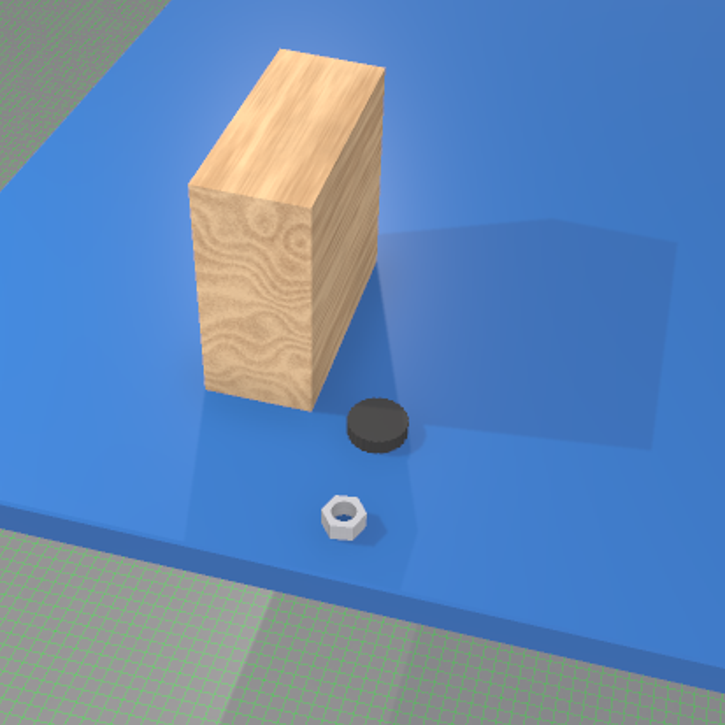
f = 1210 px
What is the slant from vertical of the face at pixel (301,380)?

0 degrees

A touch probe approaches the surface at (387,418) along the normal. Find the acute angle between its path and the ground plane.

90 degrees

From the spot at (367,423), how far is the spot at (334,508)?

7.8 centimetres

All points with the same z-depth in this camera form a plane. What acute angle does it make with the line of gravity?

43 degrees

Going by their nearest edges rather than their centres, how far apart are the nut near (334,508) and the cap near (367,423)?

5.3 centimetres

